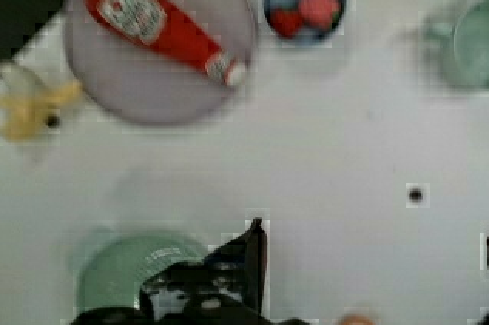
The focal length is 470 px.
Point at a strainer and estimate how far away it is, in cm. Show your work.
Location: (118, 270)
Edges: (77, 305), (178, 234)
Apparent span = √((178 - 77)² + (305 - 234)²) = 123 px
True span ≈ 16.7 cm
Depth = focal length · true span / apparent span = 470 · 16.7 / 123 = 63.8 cm
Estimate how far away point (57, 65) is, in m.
0.66
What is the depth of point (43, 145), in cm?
66.1
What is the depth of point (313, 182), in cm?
65.5
